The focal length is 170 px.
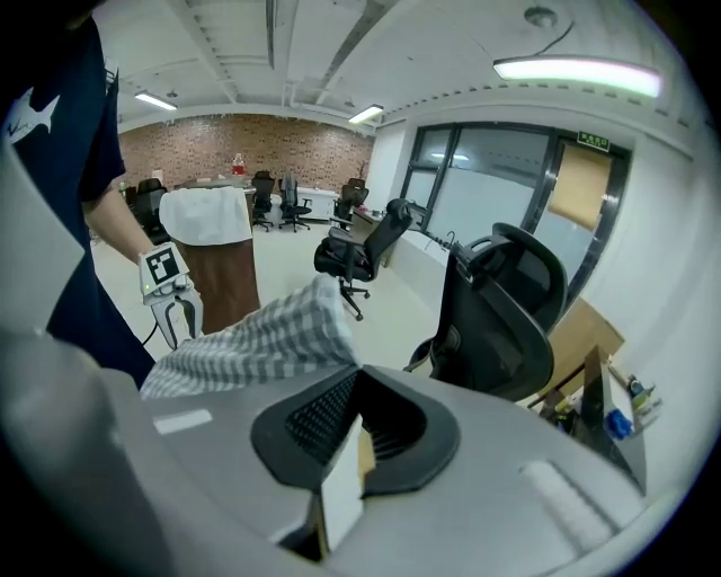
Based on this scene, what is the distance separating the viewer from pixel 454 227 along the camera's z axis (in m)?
2.465

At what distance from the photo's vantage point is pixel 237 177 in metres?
0.847

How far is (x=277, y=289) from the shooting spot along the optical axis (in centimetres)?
173.3

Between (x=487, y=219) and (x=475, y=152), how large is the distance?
3.602 ft

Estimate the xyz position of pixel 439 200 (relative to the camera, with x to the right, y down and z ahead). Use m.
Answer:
(1.367, -1.452, 2.665)

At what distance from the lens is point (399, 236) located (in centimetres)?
131.0

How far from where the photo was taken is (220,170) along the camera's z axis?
8.817 ft

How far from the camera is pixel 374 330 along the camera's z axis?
5.096ft

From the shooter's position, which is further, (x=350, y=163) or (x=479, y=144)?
(x=350, y=163)

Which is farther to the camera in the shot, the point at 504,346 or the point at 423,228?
the point at 423,228

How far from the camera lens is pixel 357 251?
1437mm

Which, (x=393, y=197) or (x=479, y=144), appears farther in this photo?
(x=393, y=197)

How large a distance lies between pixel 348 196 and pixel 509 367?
3.260 meters

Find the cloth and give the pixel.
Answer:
(258,338)

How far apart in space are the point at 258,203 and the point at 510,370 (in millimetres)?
3989

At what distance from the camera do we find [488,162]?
1797 millimetres

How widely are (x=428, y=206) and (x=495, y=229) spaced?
2.905 meters

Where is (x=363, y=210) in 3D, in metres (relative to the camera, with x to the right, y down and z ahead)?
(0.022, -1.167, 2.611)
